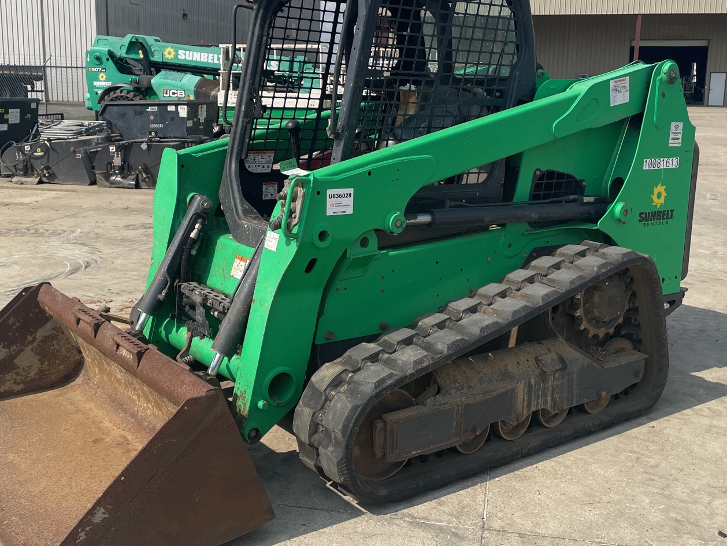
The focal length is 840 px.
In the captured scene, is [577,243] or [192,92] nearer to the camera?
[577,243]

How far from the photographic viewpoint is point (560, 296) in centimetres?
394

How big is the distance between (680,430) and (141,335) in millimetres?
2886

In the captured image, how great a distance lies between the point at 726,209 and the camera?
12.0 meters

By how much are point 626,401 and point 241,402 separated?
7.28 feet

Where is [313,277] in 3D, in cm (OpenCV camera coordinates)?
(-21, 2, 358)

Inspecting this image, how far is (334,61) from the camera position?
14.1 ft

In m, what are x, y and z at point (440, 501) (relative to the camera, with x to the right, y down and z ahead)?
(0.33, 0.98, 3.69)

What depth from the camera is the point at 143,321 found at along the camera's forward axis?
445 centimetres

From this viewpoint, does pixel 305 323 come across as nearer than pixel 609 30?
Yes

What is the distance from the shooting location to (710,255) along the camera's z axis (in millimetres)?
8982

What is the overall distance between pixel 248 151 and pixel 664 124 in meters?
2.35

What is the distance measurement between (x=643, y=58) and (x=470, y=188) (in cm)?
4098

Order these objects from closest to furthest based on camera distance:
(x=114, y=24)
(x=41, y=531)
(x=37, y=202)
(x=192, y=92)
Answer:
(x=41, y=531)
(x=37, y=202)
(x=192, y=92)
(x=114, y=24)

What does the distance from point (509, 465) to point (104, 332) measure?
197cm

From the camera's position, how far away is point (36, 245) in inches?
345

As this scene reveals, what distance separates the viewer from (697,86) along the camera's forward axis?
40.4 metres

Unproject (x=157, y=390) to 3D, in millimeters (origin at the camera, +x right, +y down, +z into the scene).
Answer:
(-810, 459, 3311)

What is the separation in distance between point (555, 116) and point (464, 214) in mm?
710

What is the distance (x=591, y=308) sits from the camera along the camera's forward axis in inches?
175

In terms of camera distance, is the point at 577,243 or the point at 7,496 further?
the point at 577,243

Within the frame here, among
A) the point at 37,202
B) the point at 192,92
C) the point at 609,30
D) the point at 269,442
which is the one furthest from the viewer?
the point at 609,30

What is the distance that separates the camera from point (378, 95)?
3.99 meters
